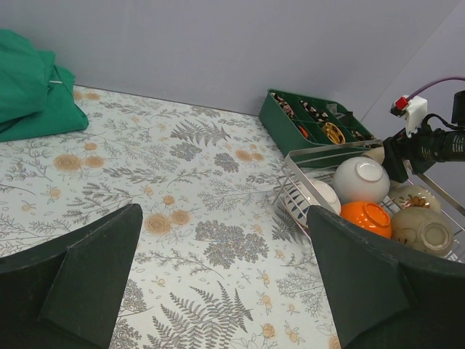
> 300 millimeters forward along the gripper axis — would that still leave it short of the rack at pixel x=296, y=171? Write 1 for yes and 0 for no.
0
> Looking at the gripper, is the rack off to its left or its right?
right
